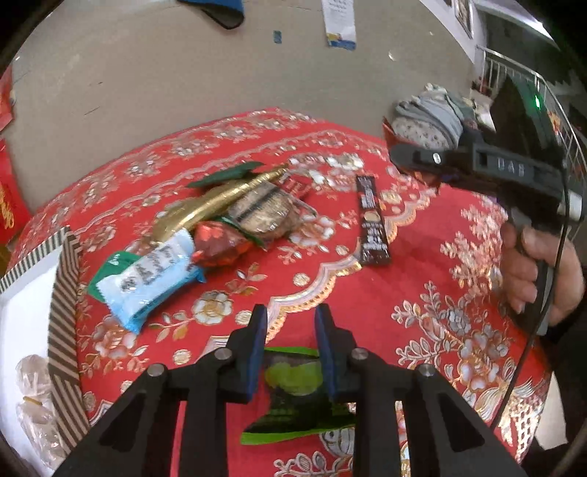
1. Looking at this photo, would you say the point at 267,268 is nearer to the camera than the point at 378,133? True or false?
True
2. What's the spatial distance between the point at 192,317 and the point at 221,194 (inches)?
Around 4.7 inches
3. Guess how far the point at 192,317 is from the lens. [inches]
Around 5.7 inches
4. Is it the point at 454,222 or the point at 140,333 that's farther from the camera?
The point at 454,222
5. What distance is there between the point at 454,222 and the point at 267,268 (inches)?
Around 9.1 inches
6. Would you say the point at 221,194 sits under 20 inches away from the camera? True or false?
True
